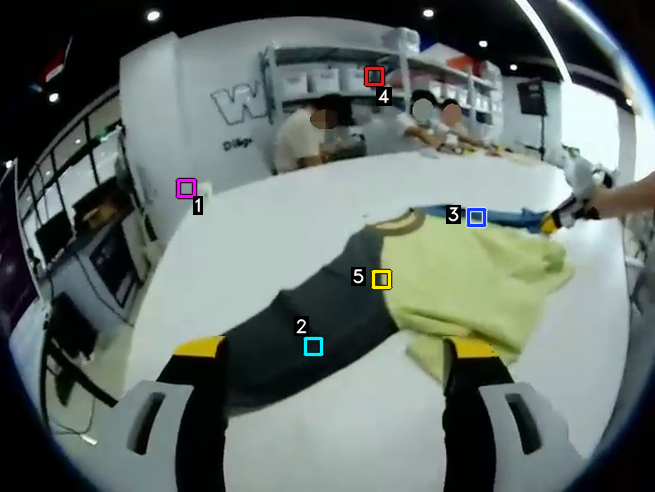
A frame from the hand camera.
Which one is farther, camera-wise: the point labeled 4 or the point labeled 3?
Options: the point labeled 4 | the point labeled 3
the point labeled 4
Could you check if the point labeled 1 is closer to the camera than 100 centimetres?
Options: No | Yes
No
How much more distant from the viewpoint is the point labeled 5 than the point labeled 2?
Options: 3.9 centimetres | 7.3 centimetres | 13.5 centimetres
7.3 centimetres
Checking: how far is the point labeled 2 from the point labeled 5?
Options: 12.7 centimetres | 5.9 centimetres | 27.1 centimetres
12.7 centimetres
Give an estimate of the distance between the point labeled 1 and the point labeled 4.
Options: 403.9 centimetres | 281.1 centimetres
281.1 centimetres
